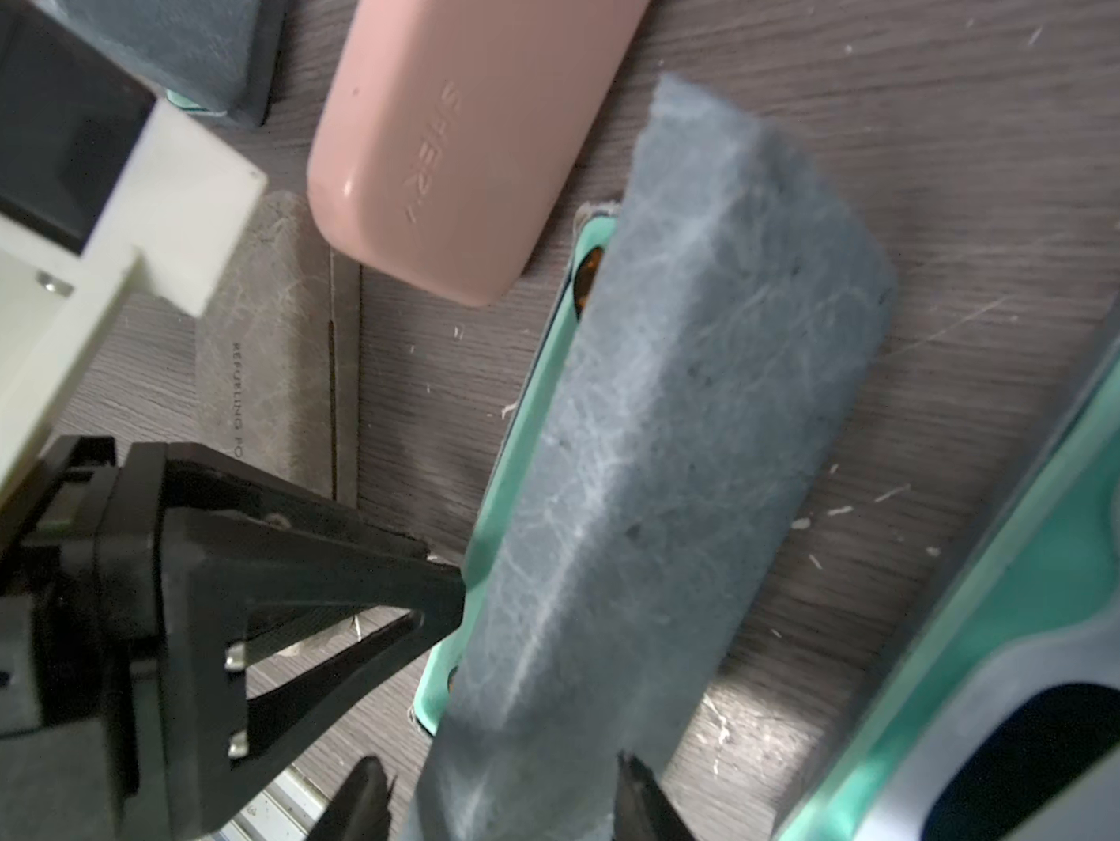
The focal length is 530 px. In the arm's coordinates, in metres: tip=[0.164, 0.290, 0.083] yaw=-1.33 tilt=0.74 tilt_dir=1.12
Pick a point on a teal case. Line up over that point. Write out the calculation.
Teal case: pixel (1035, 571)
Going straight down, the gripper lands at: (516, 781)
Error right in the picture ≈ 0.077 m
Error up in the picture ≈ 0.035 m
Picture right, in the arm's axes = (cos(yaw), sin(yaw)) = (cos(-1.33), sin(-1.33)) = (0.238, -0.971)
Picture up, in the arm's axes = (-sin(yaw), cos(yaw)) = (0.971, 0.238)
Move = error right × picture right + error up × picture up = 0.077 × (0.238, -0.971) + 0.035 × (0.971, 0.238) = (0.052, -0.066) m
Target = tip + move = (0.164, 0.290) + (0.052, -0.066) = (0.216, 0.224) m
Length of the move = √(0.052² + (-0.066)²) = 0.084 m
Lined up already (within 0.02 m)? 0.084 ≥ 0.02, so no
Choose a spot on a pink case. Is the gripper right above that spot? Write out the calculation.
Pink case: pixel (471, 87)
Going straight down, the gripper lands at: (516, 781)
Error right in the picture ≈ -0.029 m
Error up in the picture ≈ 0.136 m
Picture right, in the arm's axes = (cos(yaw), sin(yaw)) = (cos(-1.33), sin(-1.33)) = (0.238, -0.971)
Picture up, in the arm's axes = (-sin(yaw), cos(yaw)) = (0.971, 0.238)
Move = error right × picture right + error up × picture up = -0.029 × (0.238, -0.971) + 0.136 × (0.971, 0.238) = (0.125, 0.061) m
Target = tip + move = (0.164, 0.290) + (0.125, 0.061) = (0.289, 0.351) m
Length of the move = √(0.125² + 0.061²) = 0.139 m
Lined up (within 0.02 m)? 0.139 ≥ 0.02, so no
